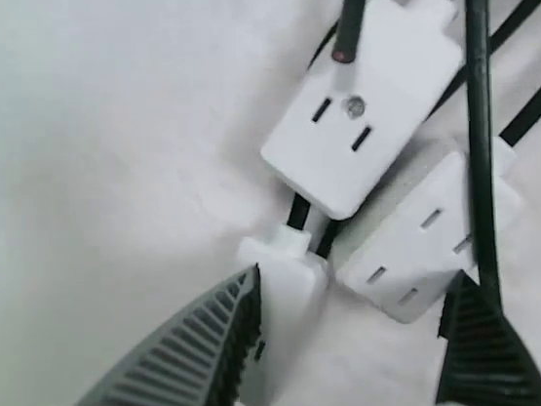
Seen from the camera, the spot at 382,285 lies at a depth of 119 millimetres.
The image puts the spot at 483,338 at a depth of 94 millimetres.
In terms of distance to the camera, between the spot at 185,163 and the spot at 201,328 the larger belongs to the spot at 185,163.
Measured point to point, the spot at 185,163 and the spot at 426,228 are 67 millimetres apart.
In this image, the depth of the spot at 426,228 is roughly 114 millimetres.
